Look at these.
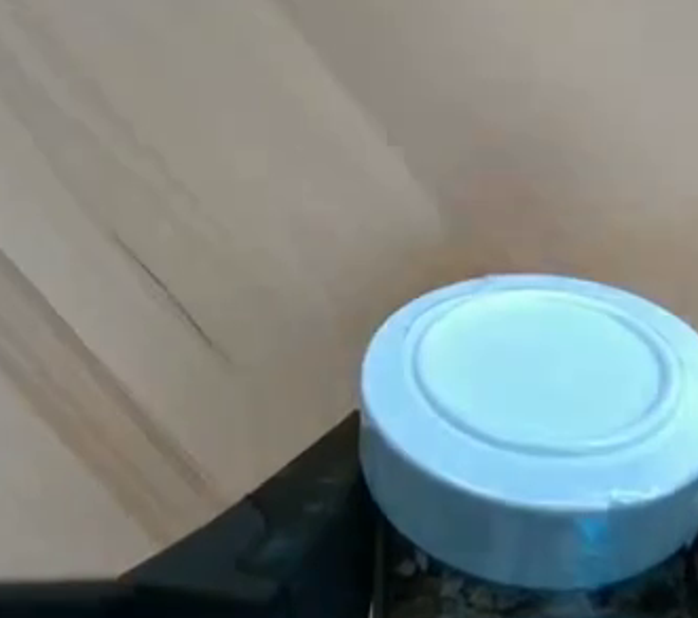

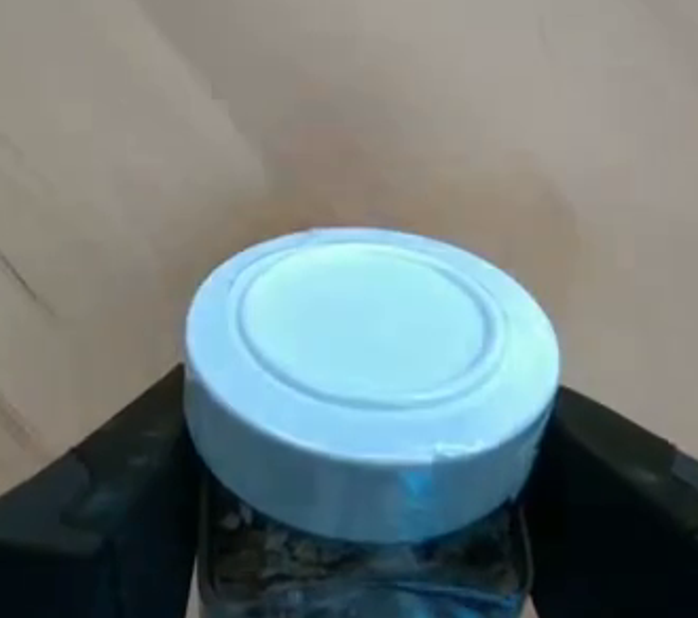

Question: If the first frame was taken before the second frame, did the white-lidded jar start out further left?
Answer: No

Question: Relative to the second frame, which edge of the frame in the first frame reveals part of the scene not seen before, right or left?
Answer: Left

